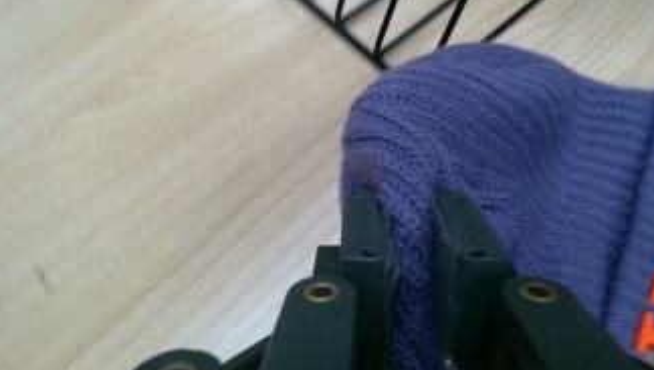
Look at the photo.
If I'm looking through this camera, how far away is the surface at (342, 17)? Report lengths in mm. 245 millimeters
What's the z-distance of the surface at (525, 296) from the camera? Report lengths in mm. 66 millimeters
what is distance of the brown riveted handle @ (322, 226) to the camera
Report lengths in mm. not visible
